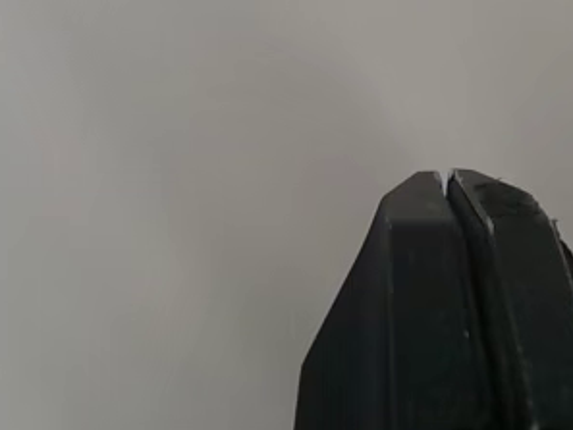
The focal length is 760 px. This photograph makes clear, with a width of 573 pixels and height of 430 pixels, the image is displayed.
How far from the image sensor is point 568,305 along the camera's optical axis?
6.4 cm

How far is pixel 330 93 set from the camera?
145 millimetres

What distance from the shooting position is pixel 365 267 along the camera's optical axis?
0.243ft

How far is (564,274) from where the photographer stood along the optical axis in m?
0.07

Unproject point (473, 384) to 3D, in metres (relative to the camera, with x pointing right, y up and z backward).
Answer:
(0.015, -0.013, -0.060)

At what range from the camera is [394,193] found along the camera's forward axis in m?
0.09

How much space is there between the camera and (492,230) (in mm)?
72

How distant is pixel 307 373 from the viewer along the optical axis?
6.8cm

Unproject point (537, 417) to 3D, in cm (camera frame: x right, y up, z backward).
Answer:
(1.9, -1.5, -5.7)

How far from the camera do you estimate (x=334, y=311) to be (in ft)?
0.24

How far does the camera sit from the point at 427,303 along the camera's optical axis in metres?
0.07

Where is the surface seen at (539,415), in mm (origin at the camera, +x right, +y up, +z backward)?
(19, -15, -57)
